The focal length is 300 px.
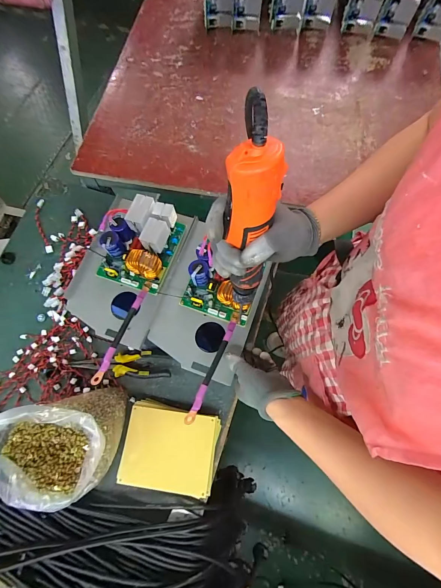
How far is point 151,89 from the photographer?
0.738m

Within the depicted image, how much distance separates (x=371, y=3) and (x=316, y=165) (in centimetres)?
43.6

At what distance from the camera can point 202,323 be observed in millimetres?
528

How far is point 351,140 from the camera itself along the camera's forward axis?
663 mm

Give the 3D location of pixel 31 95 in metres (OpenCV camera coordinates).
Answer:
(-1.147, -1.204, 1.810)

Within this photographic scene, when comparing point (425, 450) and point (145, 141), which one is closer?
point (425, 450)

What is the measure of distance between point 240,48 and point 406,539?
1.008 metres

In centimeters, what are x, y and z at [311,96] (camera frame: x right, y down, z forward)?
(22.0, -47.6, 71.9)

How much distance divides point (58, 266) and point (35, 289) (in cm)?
8.2

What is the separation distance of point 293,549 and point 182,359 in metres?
1.073

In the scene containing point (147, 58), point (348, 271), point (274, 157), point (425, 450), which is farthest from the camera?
point (147, 58)

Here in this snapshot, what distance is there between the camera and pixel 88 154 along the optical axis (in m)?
0.669

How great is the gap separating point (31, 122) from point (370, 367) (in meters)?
2.224

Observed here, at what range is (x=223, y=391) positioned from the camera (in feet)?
1.885

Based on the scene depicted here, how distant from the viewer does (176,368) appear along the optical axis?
59.3cm

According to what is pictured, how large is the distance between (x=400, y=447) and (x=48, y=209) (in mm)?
790

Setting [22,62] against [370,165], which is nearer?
[370,165]

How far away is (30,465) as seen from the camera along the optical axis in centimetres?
45.6

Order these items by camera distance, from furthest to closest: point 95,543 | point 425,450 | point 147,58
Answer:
point 147,58, point 95,543, point 425,450

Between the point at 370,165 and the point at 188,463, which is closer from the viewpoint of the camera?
the point at 370,165

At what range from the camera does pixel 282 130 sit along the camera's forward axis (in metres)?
0.691

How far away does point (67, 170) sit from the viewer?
167.4cm

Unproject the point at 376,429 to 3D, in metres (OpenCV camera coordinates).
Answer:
(0.112, 0.097, 0.215)
